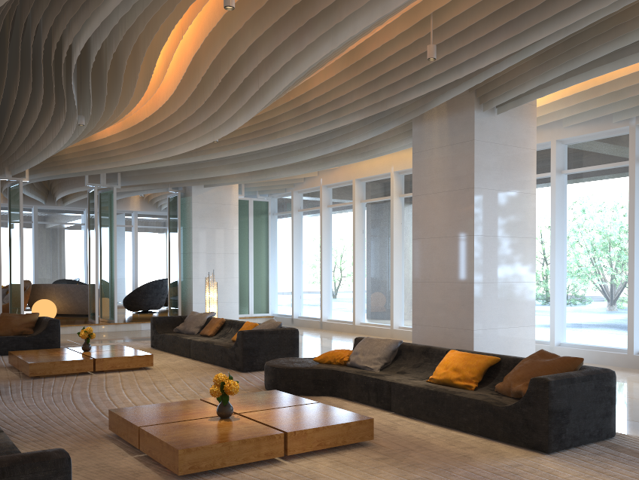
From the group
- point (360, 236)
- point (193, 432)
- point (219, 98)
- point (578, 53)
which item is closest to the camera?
point (193, 432)

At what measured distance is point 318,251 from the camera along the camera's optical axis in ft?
55.3

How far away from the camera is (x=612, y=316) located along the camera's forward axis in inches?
387

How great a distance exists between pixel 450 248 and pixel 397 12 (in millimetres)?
3609

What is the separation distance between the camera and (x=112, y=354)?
31.3ft

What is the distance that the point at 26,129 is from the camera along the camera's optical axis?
1208 centimetres

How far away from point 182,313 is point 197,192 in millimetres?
3097

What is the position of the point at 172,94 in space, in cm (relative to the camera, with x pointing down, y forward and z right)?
(-222, 1060, -224)

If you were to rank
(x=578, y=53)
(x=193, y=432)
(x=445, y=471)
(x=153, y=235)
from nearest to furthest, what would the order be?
(x=445, y=471) < (x=193, y=432) < (x=578, y=53) < (x=153, y=235)

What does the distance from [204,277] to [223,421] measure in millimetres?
11957

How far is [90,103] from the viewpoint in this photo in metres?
9.53

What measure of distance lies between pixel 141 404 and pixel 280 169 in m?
8.42

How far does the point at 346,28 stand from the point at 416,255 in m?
4.21

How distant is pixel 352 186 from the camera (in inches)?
602

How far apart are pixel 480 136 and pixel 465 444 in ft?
15.9

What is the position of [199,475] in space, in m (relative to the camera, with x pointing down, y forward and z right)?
(1.59, 4.48, -0.82)

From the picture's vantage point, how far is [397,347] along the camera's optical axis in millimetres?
7316

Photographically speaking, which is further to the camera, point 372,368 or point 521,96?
point 521,96

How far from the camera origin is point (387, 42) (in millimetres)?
7748

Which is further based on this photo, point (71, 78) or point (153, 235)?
point (153, 235)

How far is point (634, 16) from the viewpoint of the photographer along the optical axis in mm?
5969

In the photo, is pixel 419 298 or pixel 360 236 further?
pixel 360 236

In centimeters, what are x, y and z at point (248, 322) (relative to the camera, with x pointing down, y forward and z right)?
(129, 1042, -110)
